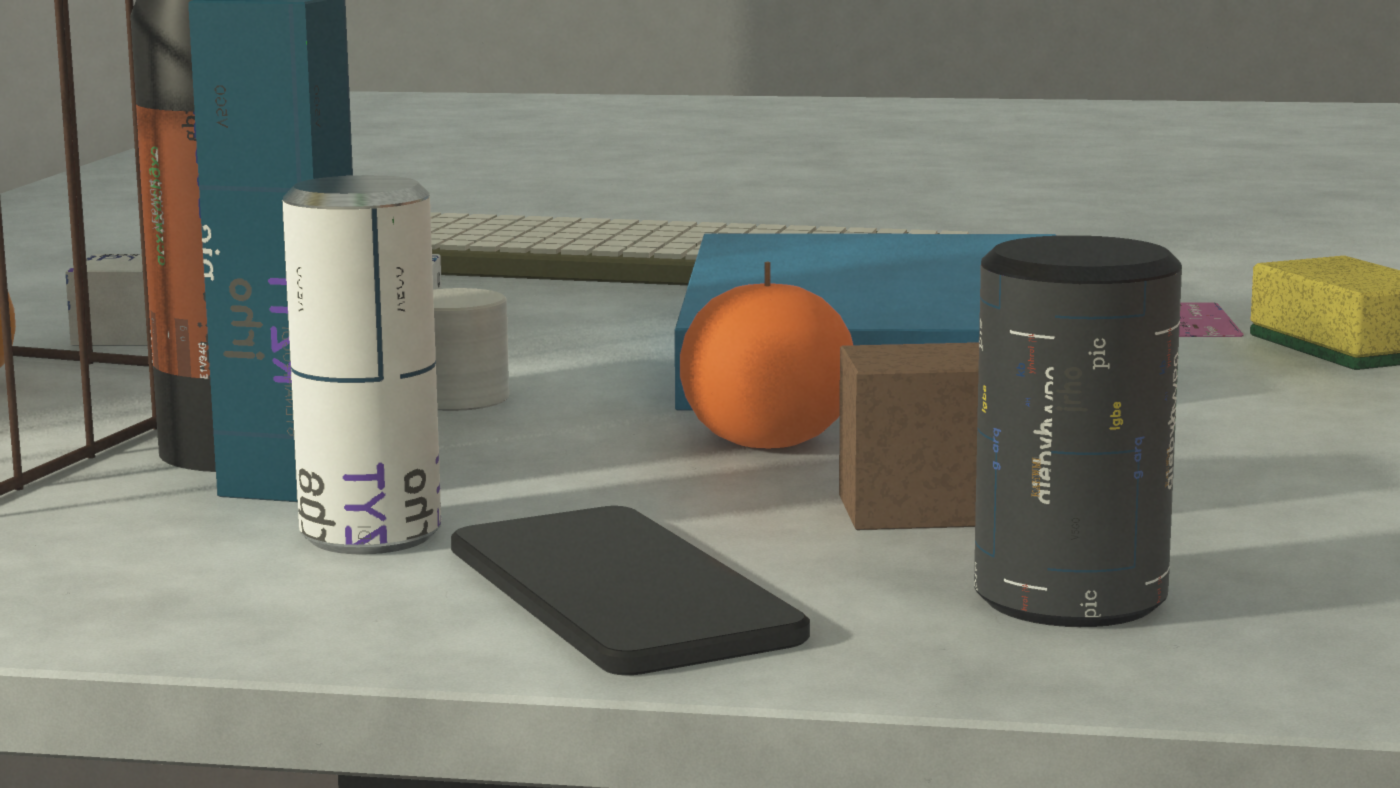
Q: For this photo, is the box at (244, 174) or the cylinder at (470, 348) closer to the camera?
A: box
Q: What is the distance between the camera and the can at (363, 362) in m? Digits only.
A: 0.843
Q: Which is the more distant of pixel (152, 85) and the phone at (628, 590)?
A: pixel (152, 85)
Q: Give me the depth of pixel (245, 759). Measure in m. Digits only.
A: 0.743
Q: In this picture, how far from the camera is pixel (383, 251) in m? Digits only.
A: 0.836
Q: Nearer to camera: pixel (1045, 121), or pixel (401, 257)?
A: pixel (401, 257)
Q: Could you estimate how far pixel (189, 732) is from the camera in m? Digits only.
A: 0.744
Q: Straight-line distance, the can at (363, 362) to the phone at (628, 590) in m? Digits only.
A: 0.133
